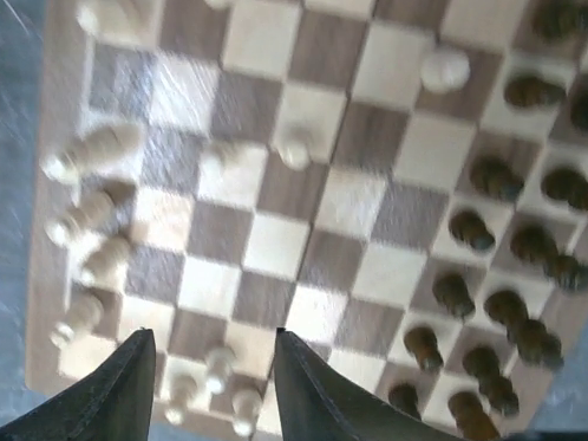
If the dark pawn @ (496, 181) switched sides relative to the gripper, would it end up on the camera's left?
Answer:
Yes.
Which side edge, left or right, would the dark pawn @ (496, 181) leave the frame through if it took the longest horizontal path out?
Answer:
Left.
